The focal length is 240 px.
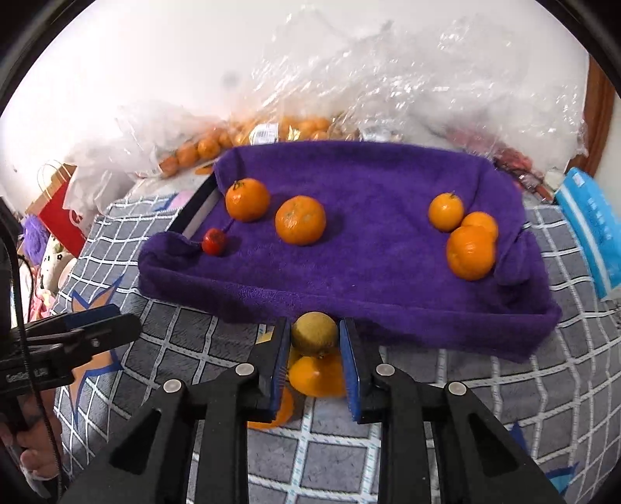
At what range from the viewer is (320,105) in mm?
291

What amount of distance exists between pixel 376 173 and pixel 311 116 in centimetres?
14.9

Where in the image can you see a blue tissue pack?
[594,233]

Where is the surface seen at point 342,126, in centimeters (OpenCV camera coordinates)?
(3.5, -17.4, 26.7)

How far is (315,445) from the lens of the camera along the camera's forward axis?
114 millimetres

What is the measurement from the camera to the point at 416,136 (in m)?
0.251

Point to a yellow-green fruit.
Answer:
[313,332]

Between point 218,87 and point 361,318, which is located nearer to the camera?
point 361,318

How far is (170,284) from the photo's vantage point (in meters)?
0.165

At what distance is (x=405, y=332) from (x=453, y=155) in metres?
0.209

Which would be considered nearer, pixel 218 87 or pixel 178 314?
pixel 178 314

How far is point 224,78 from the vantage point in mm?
318

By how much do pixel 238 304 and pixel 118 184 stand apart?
1.732 feet

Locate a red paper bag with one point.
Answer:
(58, 209)

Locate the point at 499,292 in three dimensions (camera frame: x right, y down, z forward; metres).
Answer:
(0.143, 0.022, 0.145)

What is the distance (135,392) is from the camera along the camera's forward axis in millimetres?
133

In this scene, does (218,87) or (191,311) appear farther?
(218,87)

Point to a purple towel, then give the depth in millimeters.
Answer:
[369, 240], 197 millimeters

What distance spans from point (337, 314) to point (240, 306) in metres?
0.067

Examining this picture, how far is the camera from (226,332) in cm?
16.6

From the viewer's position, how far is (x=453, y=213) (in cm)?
17.3
